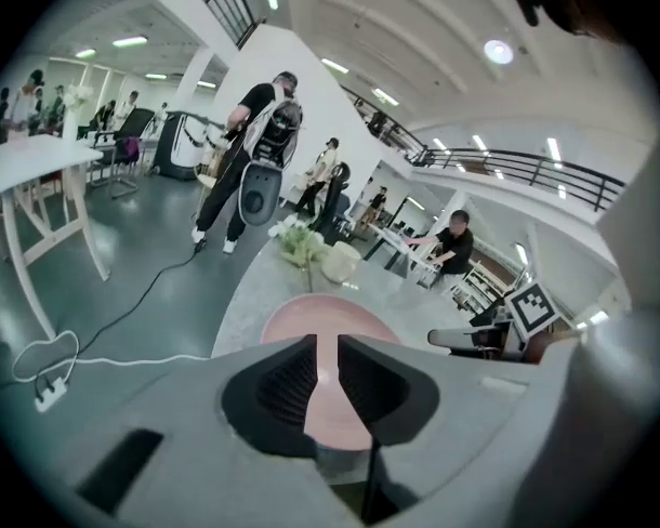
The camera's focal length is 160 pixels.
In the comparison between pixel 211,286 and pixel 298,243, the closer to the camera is pixel 298,243.
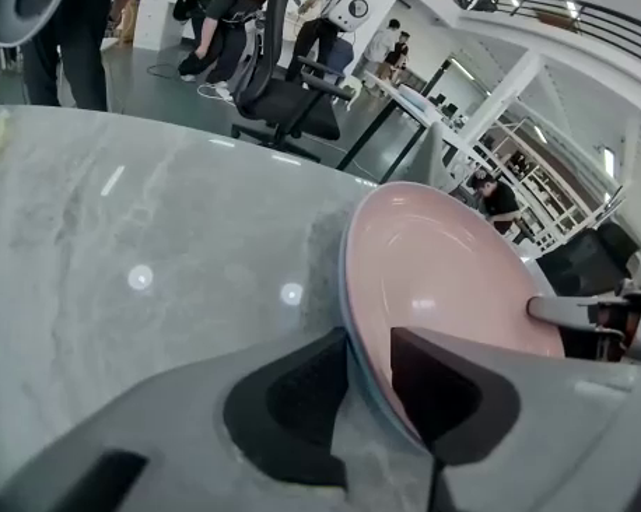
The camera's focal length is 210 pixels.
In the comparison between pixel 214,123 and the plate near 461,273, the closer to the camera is the plate near 461,273.
